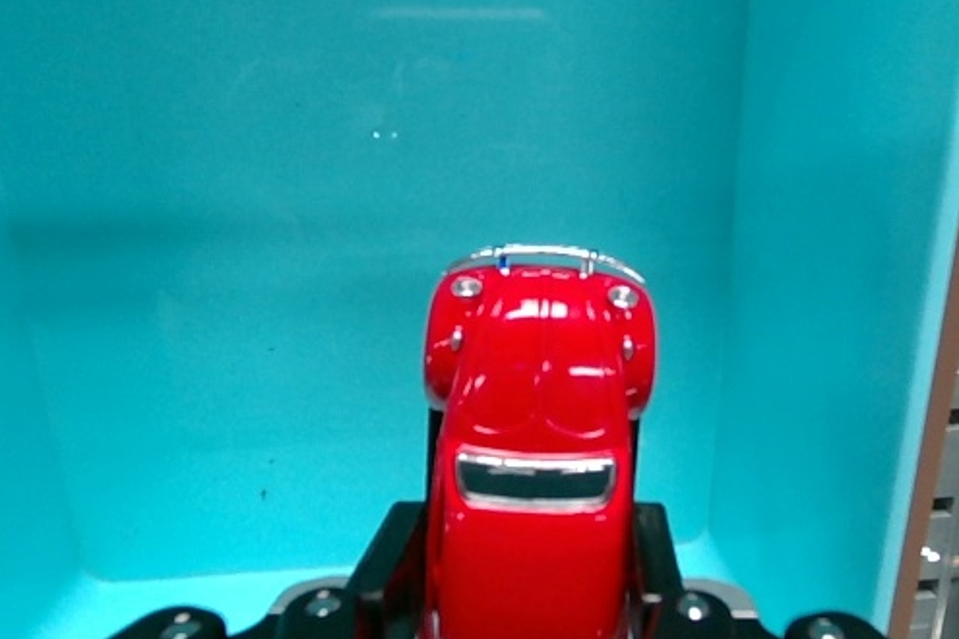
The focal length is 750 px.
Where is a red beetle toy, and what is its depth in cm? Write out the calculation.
Location: (543, 335)
Edges: (431, 463), (633, 468)
Size in the image = √((633 − 431)² + (468 − 463)²) = 202 px
True size ≈ 3.5 cm
Distance = focal length × true size / size in the image = 750 × 3.5 / 202 = 13.0 cm
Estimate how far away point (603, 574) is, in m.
0.128
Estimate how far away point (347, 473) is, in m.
0.257
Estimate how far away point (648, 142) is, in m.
0.231
